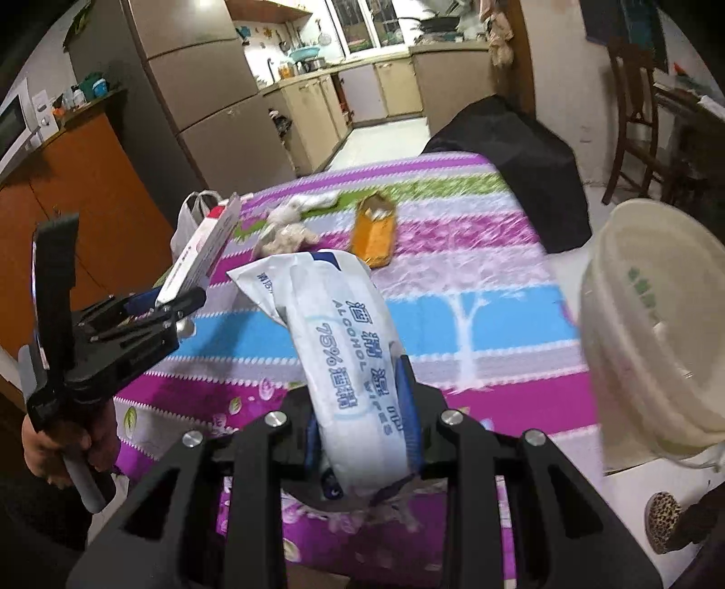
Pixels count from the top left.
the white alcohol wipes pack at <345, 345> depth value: 0.10 m
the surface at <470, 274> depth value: 0.25 m
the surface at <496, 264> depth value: 0.25 m
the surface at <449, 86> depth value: 1.16 m
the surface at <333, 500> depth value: 0.08 m
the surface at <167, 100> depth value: 0.57 m
